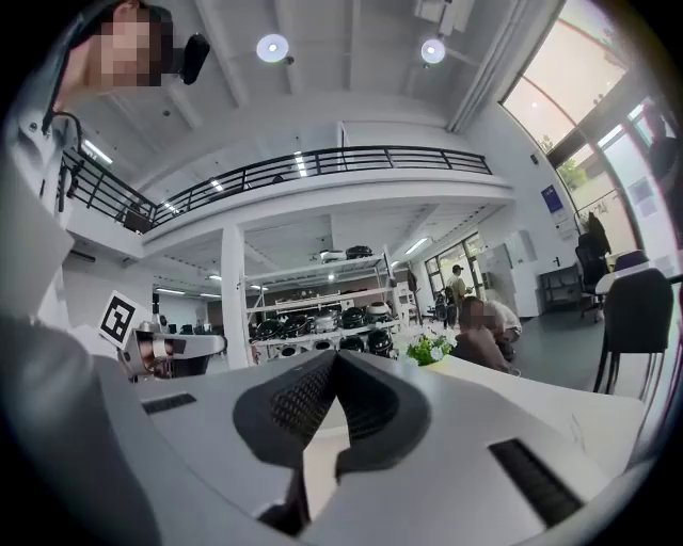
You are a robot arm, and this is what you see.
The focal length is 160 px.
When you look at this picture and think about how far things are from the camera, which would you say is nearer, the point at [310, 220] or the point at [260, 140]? the point at [310, 220]
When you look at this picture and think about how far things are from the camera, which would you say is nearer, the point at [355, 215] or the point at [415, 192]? the point at [415, 192]
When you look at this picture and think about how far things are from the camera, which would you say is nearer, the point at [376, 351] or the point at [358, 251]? the point at [376, 351]
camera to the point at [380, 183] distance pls 2.15 m
